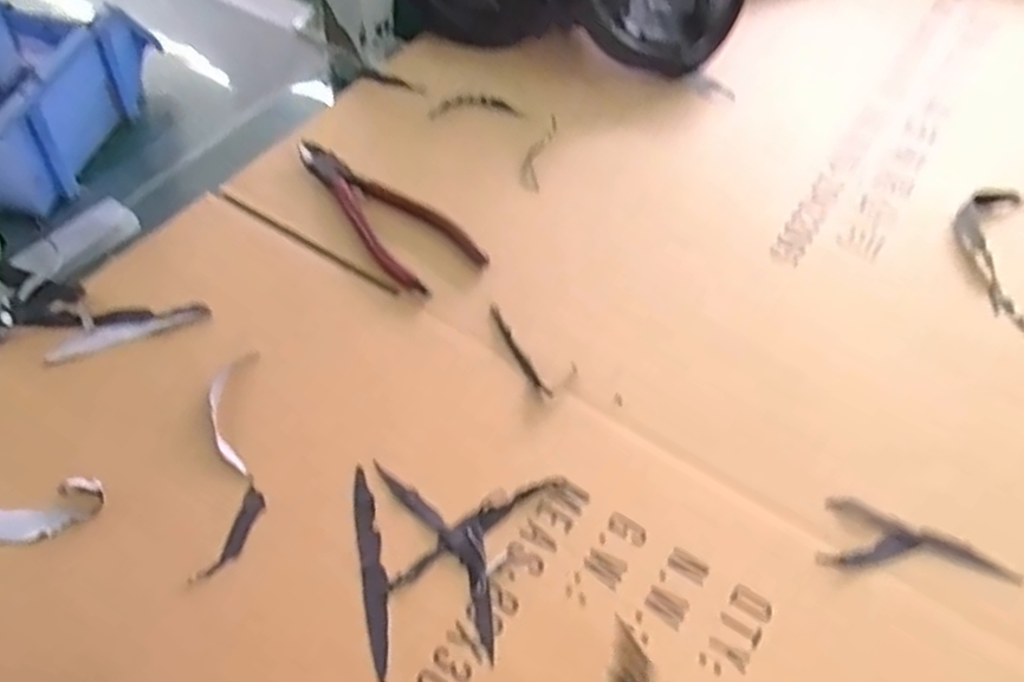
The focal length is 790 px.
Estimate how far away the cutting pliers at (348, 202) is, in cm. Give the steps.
Edge pixels: (299, 143), (488, 264)
Physical size across the view ≈ 14.4 cm
Size in the image = √((488 - 299)² + (264 - 143)²) = 224 px
Distance = focal length × physical size / size in the image = 790 × 14.4 / 224 = 50.8 cm
